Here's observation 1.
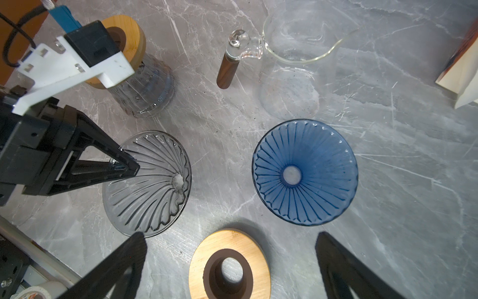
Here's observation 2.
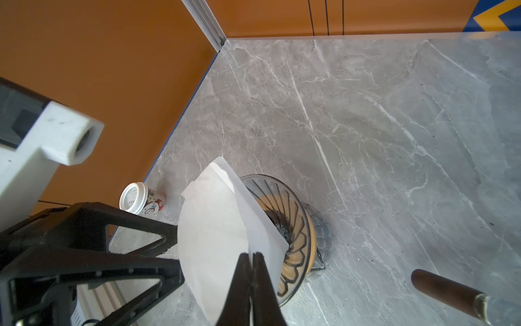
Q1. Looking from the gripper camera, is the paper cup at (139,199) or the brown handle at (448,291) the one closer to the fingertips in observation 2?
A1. the brown handle

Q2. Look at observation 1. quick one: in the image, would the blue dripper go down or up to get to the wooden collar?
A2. up

